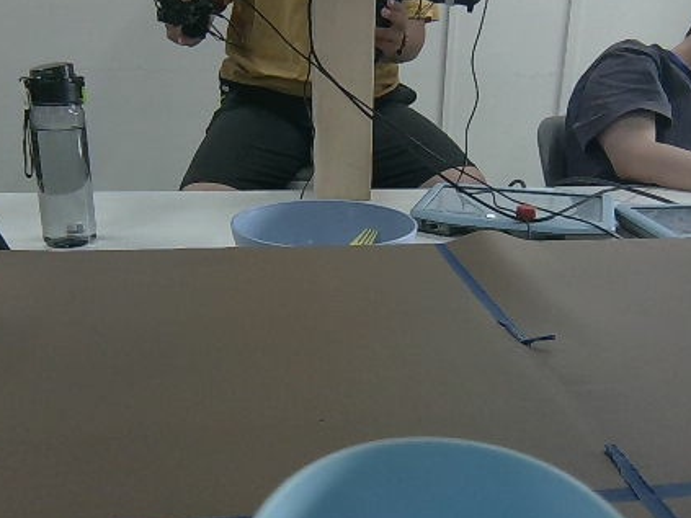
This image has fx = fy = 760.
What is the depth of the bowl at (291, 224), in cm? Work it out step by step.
Actual size ≈ 19.8 cm
Opposite edges: (231, 223), (415, 223)
Size in pixels = 415 − 231 = 184 px
Depth = focal length × actual size / size in pixels = 760 × 19.8 / 184 = 81.8 cm
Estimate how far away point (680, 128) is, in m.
1.568
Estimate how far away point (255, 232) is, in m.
0.821
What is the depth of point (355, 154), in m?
1.266
